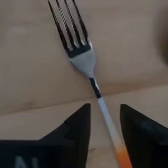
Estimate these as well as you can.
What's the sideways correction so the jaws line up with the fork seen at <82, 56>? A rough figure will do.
Just about 2 centimeters left.
